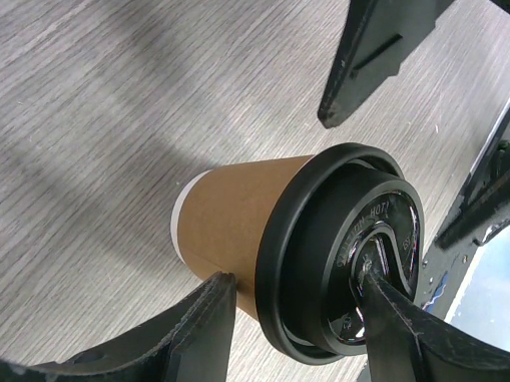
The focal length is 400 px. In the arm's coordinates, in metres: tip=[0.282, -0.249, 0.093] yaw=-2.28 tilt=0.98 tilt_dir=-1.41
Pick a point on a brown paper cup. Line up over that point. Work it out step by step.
Brown paper cup: pixel (221, 210)
Where the gripper would land: (295, 280)
Offset right in the picture ≈ -0.009 m
Offset up in the picture ≈ 0.024 m
Picture right, in the arm's axes = (cos(yaw), sin(yaw)) = (cos(-2.28), sin(-2.28)) = (-0.651, -0.759)
Picture up, in the arm's axes = (-sin(yaw), cos(yaw)) = (0.759, -0.651)
Move = offset right × picture right + offset up × picture up = -0.009 × (-0.651, -0.759) + 0.024 × (0.759, -0.651) = (0.024, -0.009) m
Target = tip + move = (0.282, -0.249) + (0.024, -0.009) = (0.306, -0.258) m
Distance to move = √(0.024² + (-0.009)²) = 0.026 m
Already lined up (within 0.02 m)? 0.026 ≥ 0.02, so no
